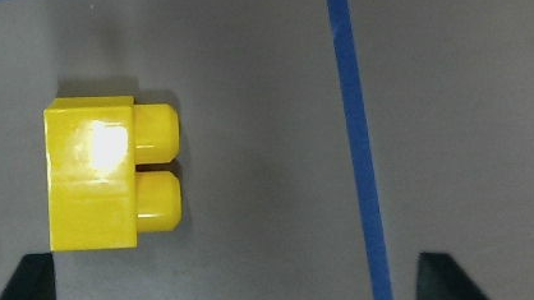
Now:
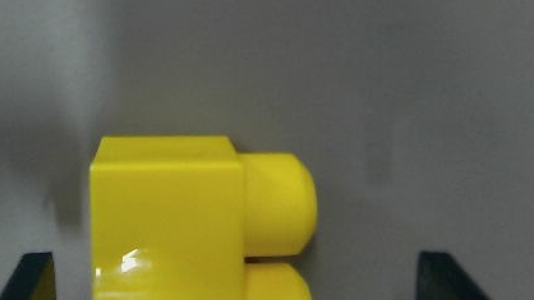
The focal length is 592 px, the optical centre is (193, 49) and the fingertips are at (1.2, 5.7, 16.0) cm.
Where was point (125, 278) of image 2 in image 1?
[65, 175]
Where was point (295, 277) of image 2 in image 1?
[170, 176]
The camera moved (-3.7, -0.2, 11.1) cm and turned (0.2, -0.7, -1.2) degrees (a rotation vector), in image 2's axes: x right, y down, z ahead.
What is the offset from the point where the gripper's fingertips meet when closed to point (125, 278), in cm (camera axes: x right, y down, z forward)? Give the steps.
Same point in image 1: (65, 175)
Lens distortion: small
Without the rotation = (65, 175) rotated by (-0.2, 0.7, 1.2) degrees = (70, 174)
Disparity in y = 174 - 278 = -104 px
Pixels from centre = 174 - 49 = 125 px
Depth = (focal length × move down - pixels from centre × move ahead) / disparity = (592 × (-0.2) - 125 × 11.1) / (-104) = (-118.4 - 1387.5) / (-104) = -1505.9 / (-104) = 14.5 cm
Right of the camera = (x - centre x) × depth / focal length = (125 - 193) × 14.5 / 592 = -1.7 cm
Down from the camera = (y - centre y) × depth / focal length = (278 - 49) × 14.5 / 592 = 5.6 cm
From the fingertips = (right, down, depth) - fingertips = (-1.7, 5.6, 14.5) - (1.2, 5.7, 16.0) = (-2.9, -0.1, -1.5) cm
Between the fingers? maybe
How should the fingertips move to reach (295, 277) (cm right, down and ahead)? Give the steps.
Same point in image 1: (170, 176)
Lens distortion: small
Without the rotation = (170, 176) rotated by (-0.2, 0.7, 1.2) degrees = (175, 178)
Disparity in x = 175 - 295 = -120 px
Pixels from centre = 175 - 193 = -18 px
Depth = (focal length × move right - pixels from centre × move ahead) / disparity = (592 × (-3.7) - (-18) × 11.1) / (-120) = (-2190.4 - (-199.8)) / (-120) = -1990.6 / (-120) = 16.6 cm
Right of the camera = (x - centre x) × depth / focal length = (295 - 193) × 16.6 / 592 = 2.9 cm
Down from the camera = (y - centre y) × depth / focal length = (277 - 49) × 16.6 / 592 = 6.4 cm
From the fingertips = (right, down, depth) - fingertips = (2.9, 6.4, 16.6) - (1.2, 5.7, 16.0) = (1.7, 0.7, 0.6) cm
Between the fingers? maybe
